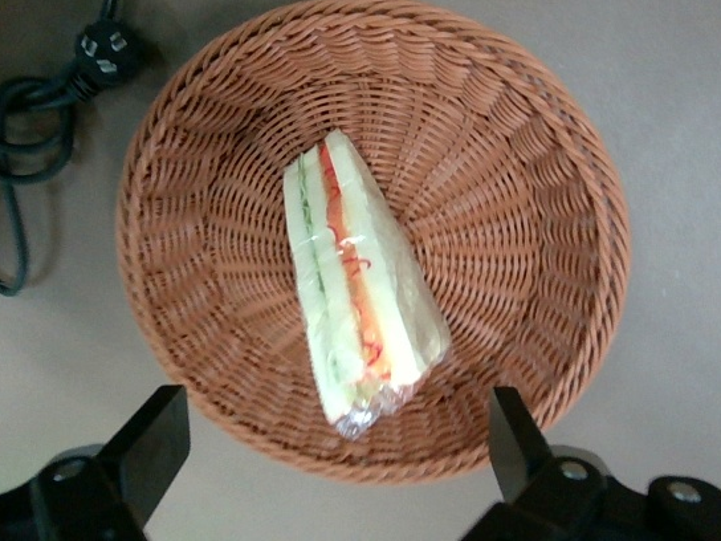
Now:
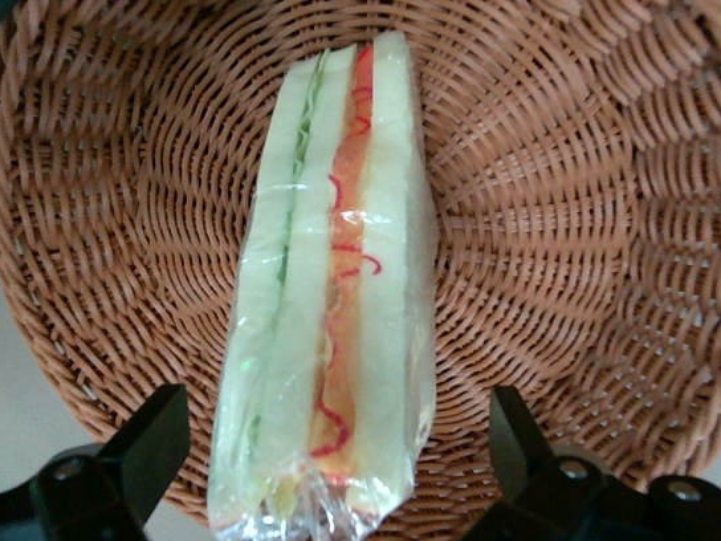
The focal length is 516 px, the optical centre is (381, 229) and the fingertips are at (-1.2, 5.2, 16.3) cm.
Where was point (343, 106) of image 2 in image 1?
[322, 184]
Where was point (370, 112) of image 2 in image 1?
[337, 182]
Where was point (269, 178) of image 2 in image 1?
[296, 239]
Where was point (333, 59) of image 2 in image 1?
[307, 158]
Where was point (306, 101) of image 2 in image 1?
[300, 189]
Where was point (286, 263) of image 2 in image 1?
[321, 280]
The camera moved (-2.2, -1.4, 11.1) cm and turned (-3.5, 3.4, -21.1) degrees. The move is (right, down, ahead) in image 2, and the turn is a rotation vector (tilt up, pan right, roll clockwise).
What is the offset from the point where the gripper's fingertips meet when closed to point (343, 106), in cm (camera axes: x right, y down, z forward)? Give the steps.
Same point in image 1: (322, 184)
Lens distortion: small
With the camera's turn undone = (322, 184) rotated by (3.5, -3.4, 21.1) degrees = (317, 128)
Shift in x = 317 - 343 = -26 px
Pixels from centre = 317 - 381 = -64 px
Depth = (focal length * move right - pixels from centre * move ahead) / shift = (516 * (-2.2) - (-64) * 11.1) / (-26) = (-1135.2 - (-710.4)) / (-26) = -424.8 / (-26) = 16.3 cm
Right of the camera = (x - centre x) * depth / focal length = (343 - 381) * 16.3 / 516 = -1.2 cm
Down from the camera = (y - centre y) * depth / focal length = (106 - 229) * 16.3 / 516 = -3.9 cm
Offset = (right, down, depth) - fingertips = (-1.2, -3.9, 16.3) - (-1.2, 5.2, 16.3) = (0.0, -9.1, 0.0) cm
Would closing now pinch that exact spot? no
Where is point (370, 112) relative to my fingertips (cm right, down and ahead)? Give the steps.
Same point in image 1: (337, 182)
Lens distortion: small
With the camera's turn undone = (337, 182) rotated by (3.5, -3.4, 21.1) degrees = (332, 132)
Shift in x = 332 - 370 = -38 px
Pixels from centre = 332 - 381 = -49 px
Depth = (focal length * move right - pixels from centre * move ahead) / shift = (516 * (-2.2) - (-49) * 11.1) / (-38) = (-1135.2 - (-543.9)) / (-38) = -591.3 / (-38) = 15.6 cm
Right of the camera = (x - centre x) * depth / focal length = (370 - 381) * 15.6 / 516 = -0.3 cm
Down from the camera = (y - centre y) * depth / focal length = (112 - 229) * 15.6 / 516 = -3.5 cm
Offset = (right, down, depth) - fingertips = (-0.3, -3.5, 15.6) - (-1.2, 5.2, 16.3) = (0.9, -8.7, -0.7) cm
Would closing now pinch that exact spot? no
